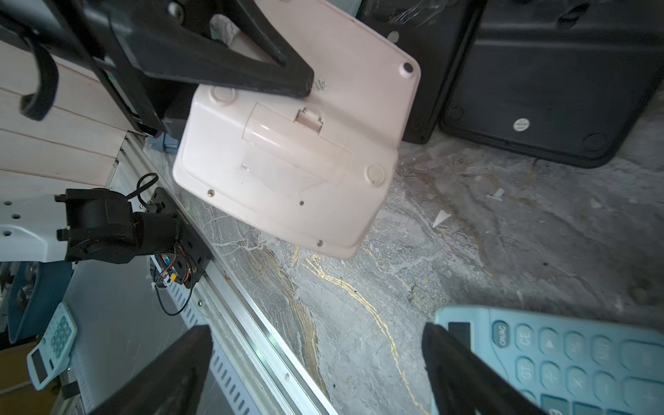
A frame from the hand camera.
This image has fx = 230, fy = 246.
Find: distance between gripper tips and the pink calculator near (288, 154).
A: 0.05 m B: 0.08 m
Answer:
B
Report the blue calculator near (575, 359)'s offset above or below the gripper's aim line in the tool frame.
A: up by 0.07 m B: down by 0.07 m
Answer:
B
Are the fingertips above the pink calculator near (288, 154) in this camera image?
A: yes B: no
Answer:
B
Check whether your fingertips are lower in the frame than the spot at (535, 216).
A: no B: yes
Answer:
B
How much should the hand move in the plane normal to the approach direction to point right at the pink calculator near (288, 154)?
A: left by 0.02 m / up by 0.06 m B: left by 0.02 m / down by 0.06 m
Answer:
A
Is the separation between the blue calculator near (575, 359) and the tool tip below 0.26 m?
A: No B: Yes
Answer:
B
